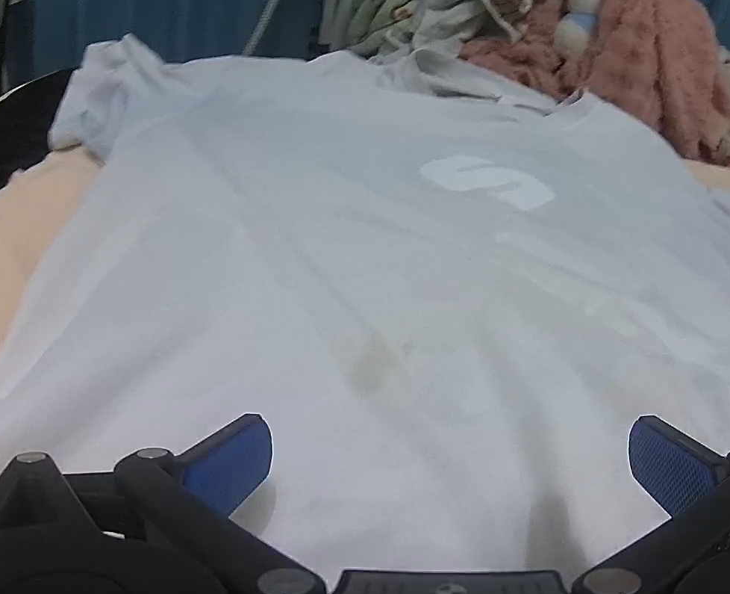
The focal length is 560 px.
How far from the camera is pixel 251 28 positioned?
1376 millimetres

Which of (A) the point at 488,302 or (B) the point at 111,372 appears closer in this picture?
(B) the point at 111,372

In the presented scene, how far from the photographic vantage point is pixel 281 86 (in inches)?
19.15

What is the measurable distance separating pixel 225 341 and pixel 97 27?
1.506 meters

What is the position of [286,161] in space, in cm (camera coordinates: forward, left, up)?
(40.0, 5.9, 9.8)

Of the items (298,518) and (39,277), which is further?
(39,277)

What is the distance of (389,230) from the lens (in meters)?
0.353

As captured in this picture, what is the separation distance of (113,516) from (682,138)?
3.817 ft

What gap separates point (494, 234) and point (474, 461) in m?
0.172

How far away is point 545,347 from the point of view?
0.275m

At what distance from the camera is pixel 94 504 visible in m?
0.086

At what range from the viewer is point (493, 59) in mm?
1040

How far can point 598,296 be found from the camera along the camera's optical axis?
1.050 ft

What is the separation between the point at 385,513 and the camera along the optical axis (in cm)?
20.3

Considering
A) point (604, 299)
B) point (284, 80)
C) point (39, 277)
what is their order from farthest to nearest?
point (284, 80), point (604, 299), point (39, 277)

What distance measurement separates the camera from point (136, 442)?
212 millimetres

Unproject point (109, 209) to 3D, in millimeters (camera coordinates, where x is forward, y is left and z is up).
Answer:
(332, 166, 54)

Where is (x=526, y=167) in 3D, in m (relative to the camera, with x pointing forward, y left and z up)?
(0.420, -0.125, 0.102)

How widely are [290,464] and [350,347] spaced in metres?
0.073

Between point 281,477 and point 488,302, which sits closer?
point 281,477

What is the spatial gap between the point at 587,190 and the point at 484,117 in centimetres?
11.1

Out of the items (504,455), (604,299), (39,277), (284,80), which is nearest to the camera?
(504,455)

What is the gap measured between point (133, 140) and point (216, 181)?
95mm
